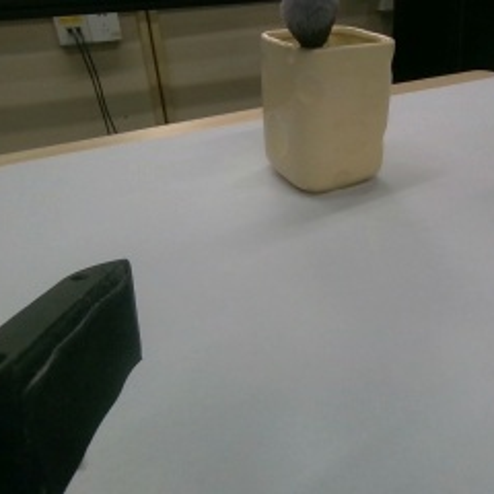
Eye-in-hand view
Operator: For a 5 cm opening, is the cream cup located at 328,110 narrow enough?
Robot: No
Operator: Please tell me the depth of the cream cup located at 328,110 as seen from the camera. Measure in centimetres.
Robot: 31.2 cm
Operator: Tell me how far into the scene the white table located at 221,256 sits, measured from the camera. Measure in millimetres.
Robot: 289 mm
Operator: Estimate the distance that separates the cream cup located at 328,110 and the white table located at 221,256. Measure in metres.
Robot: 0.126 m
